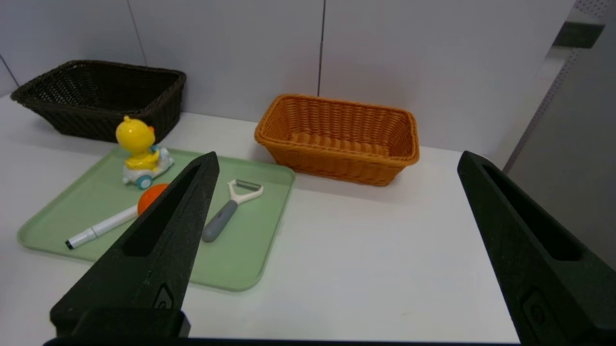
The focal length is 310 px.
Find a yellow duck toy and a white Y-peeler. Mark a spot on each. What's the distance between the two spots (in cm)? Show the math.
Yellow duck toy: pixel (135, 137), depth ≈ 50.4 cm
White Y-peeler: pixel (217, 224), depth ≈ 47.3 cm
Offset in the image plane ≈ 19.6 cm
Depth offset = 50.4 − 47.3 = 3.1 cm
Distance = √(offset in the image plane² + depth offset²) = √(19.6² + 3.1²) = 19.8 cm
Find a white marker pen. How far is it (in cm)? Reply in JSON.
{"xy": [125, 215], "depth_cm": 48.8}
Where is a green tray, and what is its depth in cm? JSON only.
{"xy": [232, 258], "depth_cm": 45.0}
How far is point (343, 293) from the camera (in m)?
0.418
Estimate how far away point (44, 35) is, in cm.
72.3
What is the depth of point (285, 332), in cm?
37.6
